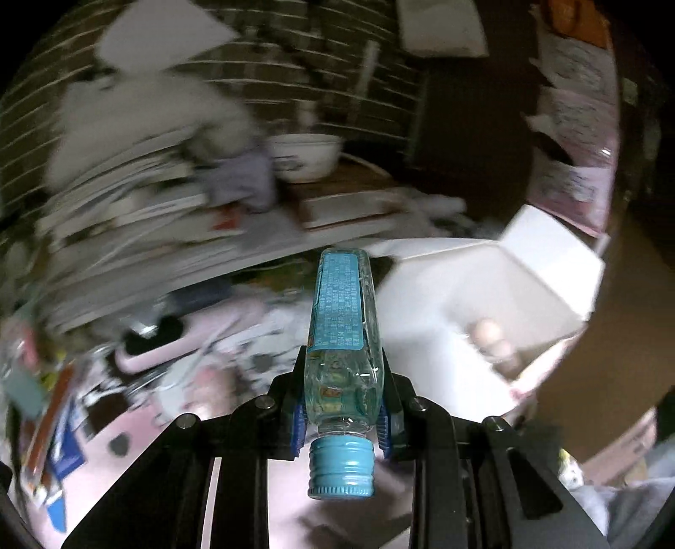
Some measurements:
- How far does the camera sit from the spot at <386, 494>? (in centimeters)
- 17.3 cm
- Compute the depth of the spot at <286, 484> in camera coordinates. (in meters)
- 0.172 m
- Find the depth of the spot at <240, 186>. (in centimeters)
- 30.3 cm
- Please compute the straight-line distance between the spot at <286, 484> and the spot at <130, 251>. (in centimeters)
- 29.4 cm
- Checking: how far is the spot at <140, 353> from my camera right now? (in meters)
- 0.211 m
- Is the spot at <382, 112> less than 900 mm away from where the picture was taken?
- Yes
